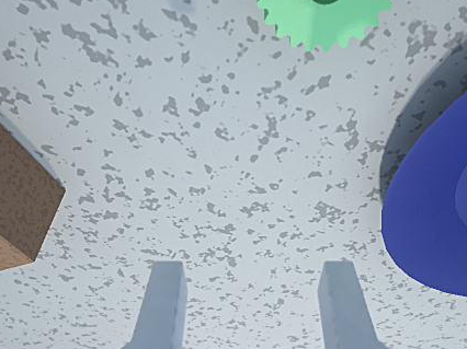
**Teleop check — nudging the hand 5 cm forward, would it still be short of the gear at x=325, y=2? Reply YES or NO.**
YES.

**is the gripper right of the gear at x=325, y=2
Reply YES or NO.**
NO.

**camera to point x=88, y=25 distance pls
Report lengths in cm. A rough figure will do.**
15

